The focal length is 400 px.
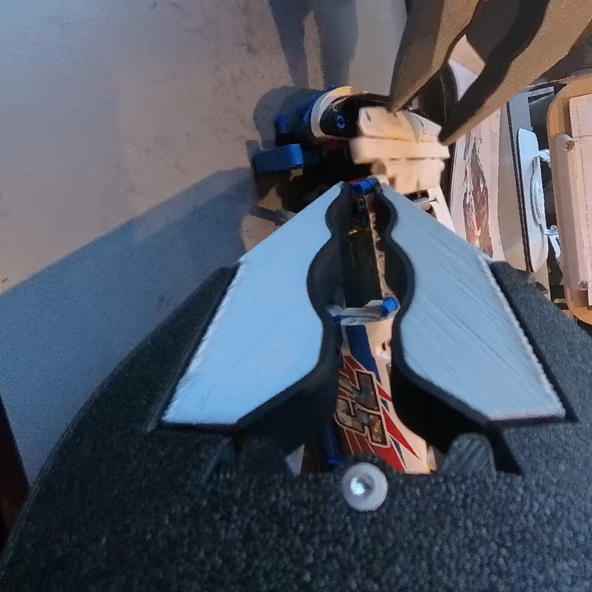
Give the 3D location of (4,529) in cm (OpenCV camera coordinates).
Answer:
(-6.5, 5.2, 12.0)

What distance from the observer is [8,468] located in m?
0.119

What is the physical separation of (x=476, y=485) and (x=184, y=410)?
45mm

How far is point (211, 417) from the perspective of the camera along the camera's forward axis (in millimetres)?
71

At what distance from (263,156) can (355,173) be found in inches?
1.48

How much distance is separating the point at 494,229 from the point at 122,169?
0.406 meters

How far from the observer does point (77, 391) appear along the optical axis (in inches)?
5.03

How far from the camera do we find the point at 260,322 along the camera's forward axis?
8.5 cm

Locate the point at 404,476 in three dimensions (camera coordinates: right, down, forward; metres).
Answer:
(0.015, 0.023, 0.056)

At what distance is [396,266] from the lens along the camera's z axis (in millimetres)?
100

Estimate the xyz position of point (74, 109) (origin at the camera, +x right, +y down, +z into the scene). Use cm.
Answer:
(-6.1, -5.4, 12.0)

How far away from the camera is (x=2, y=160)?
4.33 inches

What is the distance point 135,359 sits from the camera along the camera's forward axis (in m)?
0.082

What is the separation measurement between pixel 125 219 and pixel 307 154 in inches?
2.79

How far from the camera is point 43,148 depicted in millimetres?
116

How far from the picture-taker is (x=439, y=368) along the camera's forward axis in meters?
0.071
